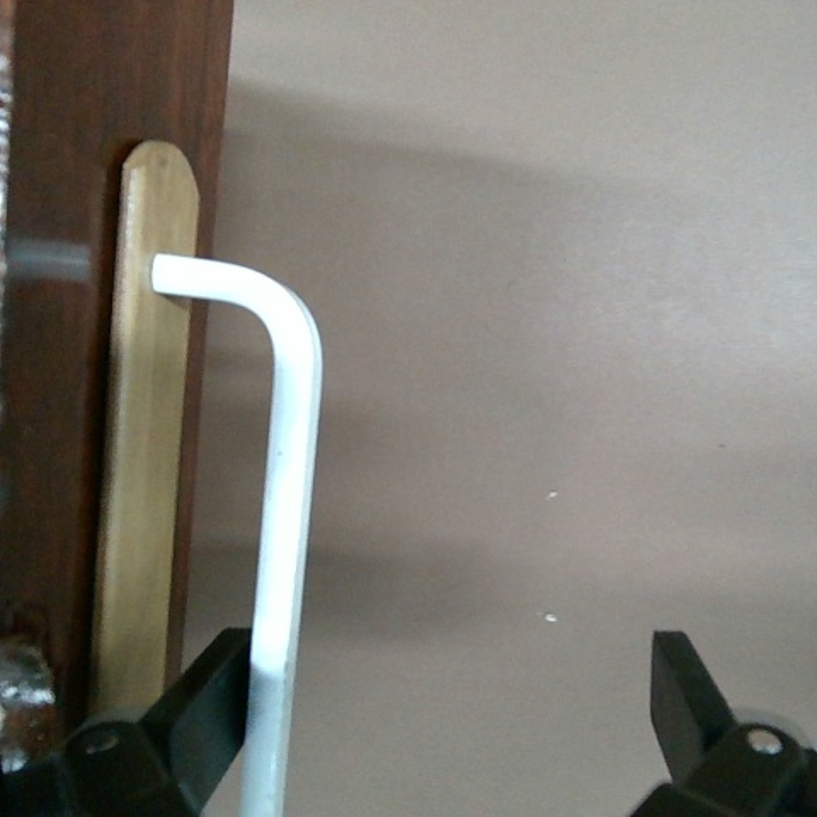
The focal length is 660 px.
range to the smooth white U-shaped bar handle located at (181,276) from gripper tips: 11.0 centimetres
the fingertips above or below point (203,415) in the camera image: below
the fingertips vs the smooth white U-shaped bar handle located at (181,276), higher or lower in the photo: lower
